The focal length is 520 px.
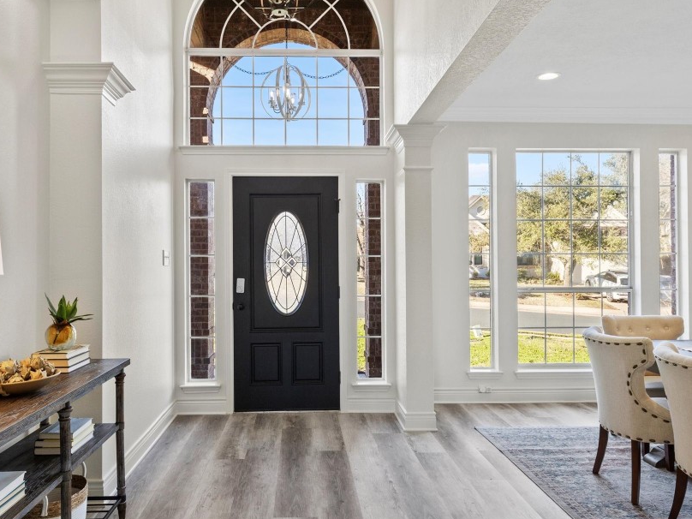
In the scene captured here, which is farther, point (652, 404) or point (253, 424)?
point (253, 424)

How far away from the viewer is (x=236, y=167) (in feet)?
15.1

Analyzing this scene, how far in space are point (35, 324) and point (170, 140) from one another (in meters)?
2.24

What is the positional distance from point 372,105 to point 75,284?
310 cm

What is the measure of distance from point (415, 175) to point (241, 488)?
2578 mm

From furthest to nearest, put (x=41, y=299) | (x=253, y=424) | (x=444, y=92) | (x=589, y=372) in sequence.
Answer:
(x=589, y=372), (x=253, y=424), (x=444, y=92), (x=41, y=299)

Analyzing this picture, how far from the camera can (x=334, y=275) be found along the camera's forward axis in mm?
4662

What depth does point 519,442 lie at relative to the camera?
154 inches

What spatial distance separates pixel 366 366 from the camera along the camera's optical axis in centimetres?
472

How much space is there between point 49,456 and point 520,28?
2.65m

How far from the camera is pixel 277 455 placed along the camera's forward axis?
3560mm

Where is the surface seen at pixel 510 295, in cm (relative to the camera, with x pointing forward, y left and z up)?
(506, -155, -34)

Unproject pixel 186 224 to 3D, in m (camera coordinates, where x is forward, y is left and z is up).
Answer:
(4.59, 1.42, 0.31)

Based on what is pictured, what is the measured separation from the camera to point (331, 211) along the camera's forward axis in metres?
4.68

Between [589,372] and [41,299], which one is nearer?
[41,299]

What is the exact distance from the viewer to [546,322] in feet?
17.0

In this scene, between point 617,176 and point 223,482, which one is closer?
point 223,482

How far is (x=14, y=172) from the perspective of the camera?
2.42 metres

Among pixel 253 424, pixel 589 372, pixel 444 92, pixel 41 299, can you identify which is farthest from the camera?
pixel 589 372

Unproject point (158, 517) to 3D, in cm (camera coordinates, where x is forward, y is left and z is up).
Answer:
(266, 97, -133)

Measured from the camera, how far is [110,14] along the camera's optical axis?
2.95m

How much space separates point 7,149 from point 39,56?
2.08 feet

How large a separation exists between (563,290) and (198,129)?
12.4ft
